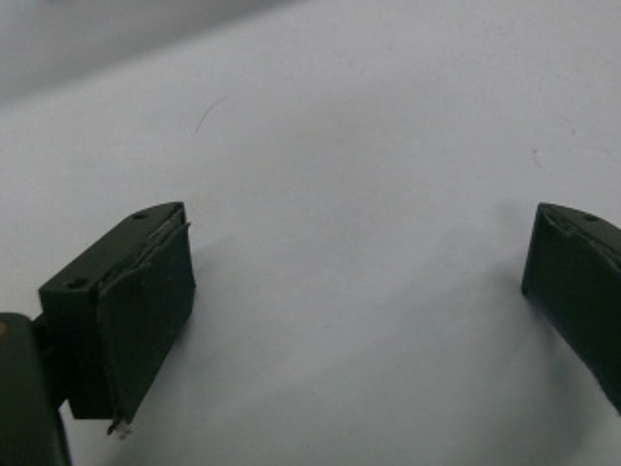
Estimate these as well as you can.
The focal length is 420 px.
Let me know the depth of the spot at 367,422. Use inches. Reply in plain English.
The range from the camera to the spot at 367,422 is 3.6 in.
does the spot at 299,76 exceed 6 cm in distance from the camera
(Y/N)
Y
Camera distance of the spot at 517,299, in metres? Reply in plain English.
Measured from the camera, the spot at 517,299 is 0.102 m away.
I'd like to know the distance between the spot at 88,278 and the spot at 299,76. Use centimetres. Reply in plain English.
Taking depth into account, the spot at 88,278 and the spot at 299,76 are 9.5 cm apart.
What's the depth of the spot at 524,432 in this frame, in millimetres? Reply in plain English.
From the viewpoint of this photo, the spot at 524,432 is 89 mm away.
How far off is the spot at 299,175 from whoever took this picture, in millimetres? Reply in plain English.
Relative to the camera, the spot at 299,175 sits at a depth of 119 mm.
